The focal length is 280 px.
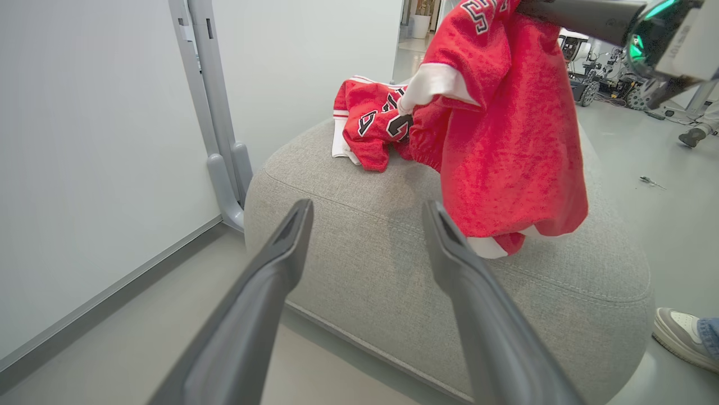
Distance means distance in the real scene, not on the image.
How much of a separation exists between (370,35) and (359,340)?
1055mm

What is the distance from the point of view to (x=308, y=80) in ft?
2.688

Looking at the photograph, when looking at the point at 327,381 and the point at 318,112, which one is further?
the point at 318,112

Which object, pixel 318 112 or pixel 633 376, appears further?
pixel 318 112

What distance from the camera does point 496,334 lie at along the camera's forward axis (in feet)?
0.188

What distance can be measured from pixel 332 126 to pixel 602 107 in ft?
10.483

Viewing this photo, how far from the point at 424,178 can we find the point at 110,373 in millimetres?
611

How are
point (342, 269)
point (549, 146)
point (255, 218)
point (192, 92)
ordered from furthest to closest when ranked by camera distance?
point (192, 92), point (255, 218), point (342, 269), point (549, 146)

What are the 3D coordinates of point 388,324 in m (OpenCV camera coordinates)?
(0.036, 0.171, 0.354)

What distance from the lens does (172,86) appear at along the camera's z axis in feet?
1.603

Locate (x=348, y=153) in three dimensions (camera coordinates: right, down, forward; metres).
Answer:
(-0.017, -0.057, 0.390)

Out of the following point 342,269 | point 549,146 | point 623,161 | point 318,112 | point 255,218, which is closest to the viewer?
point 549,146

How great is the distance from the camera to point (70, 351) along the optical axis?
453mm

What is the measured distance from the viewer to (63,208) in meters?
0.395

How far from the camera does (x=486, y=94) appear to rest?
187 millimetres

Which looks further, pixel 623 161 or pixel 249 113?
pixel 623 161

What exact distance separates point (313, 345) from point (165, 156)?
459 millimetres

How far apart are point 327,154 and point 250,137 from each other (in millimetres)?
379

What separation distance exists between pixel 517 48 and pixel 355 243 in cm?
24.8

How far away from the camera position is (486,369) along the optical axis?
5.5cm

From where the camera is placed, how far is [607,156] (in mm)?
1601

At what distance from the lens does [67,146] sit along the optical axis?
0.379m

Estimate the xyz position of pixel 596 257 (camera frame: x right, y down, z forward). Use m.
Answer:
(0.249, 0.068, 0.281)
